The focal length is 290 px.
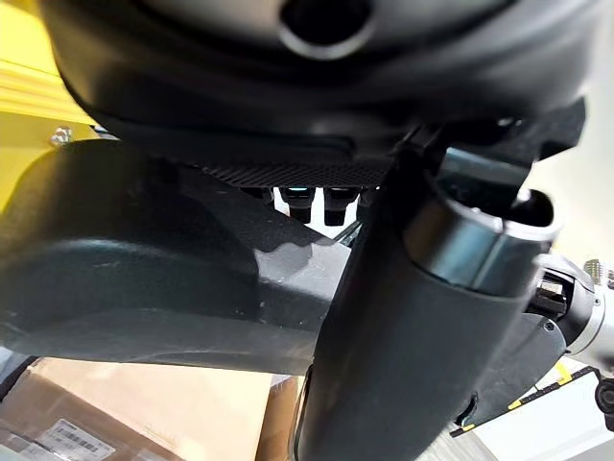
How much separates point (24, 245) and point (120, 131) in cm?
4.0

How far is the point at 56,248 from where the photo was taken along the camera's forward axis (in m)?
0.07

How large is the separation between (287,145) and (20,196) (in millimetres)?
74

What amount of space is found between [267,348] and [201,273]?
43mm

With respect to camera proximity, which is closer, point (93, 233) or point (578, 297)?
point (93, 233)

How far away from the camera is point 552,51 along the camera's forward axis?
0.135 feet

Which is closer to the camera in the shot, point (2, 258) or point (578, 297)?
point (2, 258)

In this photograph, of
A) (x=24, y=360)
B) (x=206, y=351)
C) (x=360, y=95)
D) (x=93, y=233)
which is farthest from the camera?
(x=24, y=360)

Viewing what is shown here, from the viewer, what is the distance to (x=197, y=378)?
39.4cm

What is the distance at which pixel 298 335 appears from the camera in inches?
4.19

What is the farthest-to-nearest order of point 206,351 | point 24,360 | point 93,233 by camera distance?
point 24,360 → point 206,351 → point 93,233

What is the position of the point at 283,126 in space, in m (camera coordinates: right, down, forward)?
(-0.007, -0.021, 0.052)

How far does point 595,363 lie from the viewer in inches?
7.76

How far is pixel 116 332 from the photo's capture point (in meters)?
0.08

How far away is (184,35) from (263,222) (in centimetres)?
6.1

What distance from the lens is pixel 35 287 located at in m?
0.07

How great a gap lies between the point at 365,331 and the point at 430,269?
0.79 inches

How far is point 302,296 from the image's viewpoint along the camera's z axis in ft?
0.32

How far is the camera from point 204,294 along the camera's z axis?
8.3 centimetres

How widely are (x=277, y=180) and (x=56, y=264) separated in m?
0.06

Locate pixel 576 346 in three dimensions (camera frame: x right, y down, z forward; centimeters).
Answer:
(16.5, 6.7, 18.8)

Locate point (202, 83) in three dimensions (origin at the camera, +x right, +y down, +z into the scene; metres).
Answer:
(-0.019, -0.025, 0.046)
